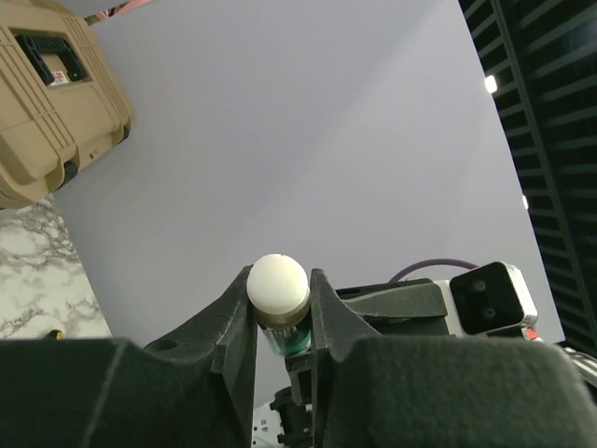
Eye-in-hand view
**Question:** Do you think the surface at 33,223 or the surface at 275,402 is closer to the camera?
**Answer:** The surface at 275,402

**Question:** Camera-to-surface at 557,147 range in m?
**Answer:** About 2.29 m

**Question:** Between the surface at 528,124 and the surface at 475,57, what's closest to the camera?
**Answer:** The surface at 475,57

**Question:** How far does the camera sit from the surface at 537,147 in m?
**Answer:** About 2.35 m

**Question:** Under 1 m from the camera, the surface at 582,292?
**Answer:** No

